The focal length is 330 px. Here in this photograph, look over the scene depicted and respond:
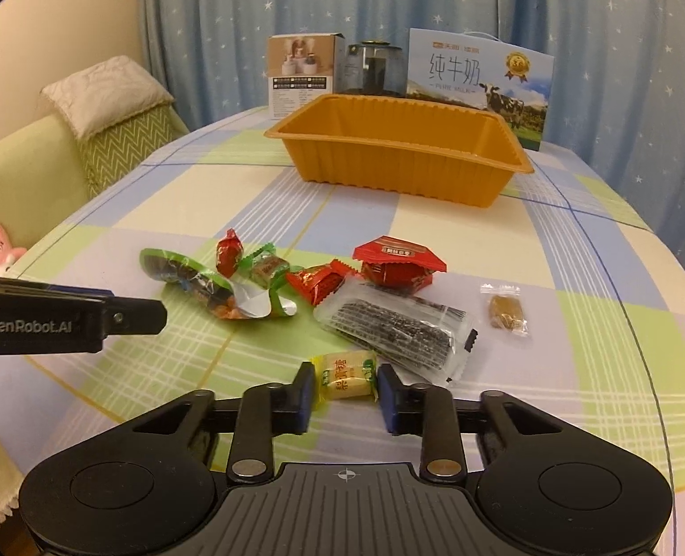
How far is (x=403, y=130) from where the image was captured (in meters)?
0.454

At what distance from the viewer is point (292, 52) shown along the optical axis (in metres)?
0.538

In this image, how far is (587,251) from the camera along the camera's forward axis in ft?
0.907

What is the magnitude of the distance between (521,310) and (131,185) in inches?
19.31

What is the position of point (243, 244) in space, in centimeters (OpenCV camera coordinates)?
(-8.3, -2.9, 27.4)

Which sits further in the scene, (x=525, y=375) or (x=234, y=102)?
(x=234, y=102)

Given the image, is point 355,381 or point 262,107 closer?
point 355,381

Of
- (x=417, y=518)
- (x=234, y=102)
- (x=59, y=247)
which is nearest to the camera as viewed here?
(x=417, y=518)

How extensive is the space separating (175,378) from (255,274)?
0.090 m

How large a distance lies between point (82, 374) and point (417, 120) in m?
0.491

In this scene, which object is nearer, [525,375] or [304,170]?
[525,375]

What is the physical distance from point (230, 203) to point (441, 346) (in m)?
0.264

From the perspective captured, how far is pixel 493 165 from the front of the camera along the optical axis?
0.887ft

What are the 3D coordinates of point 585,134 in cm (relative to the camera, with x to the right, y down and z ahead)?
(59.2, -36.1, 60.2)

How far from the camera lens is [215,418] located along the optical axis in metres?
0.083

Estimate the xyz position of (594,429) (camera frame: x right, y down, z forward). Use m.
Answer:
(0.144, 0.085, 0.135)

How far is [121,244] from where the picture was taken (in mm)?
279

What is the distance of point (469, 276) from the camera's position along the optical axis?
0.243 meters

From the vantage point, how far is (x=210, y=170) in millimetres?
411

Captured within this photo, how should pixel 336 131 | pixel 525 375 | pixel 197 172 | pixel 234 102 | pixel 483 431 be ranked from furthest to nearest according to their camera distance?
pixel 234 102
pixel 336 131
pixel 197 172
pixel 525 375
pixel 483 431

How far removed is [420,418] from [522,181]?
1.381 ft

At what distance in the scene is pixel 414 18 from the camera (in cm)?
68.7

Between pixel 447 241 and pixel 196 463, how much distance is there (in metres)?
0.264
